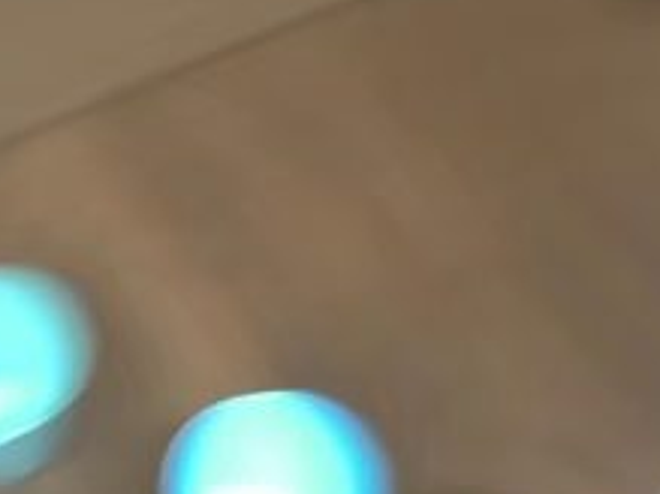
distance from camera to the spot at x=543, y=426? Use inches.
20.8

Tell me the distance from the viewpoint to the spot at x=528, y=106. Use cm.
65.6

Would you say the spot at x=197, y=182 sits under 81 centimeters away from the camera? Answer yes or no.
Yes

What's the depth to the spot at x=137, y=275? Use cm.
53.5

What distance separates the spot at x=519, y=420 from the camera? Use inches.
20.8

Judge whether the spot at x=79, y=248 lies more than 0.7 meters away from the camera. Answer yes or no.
No

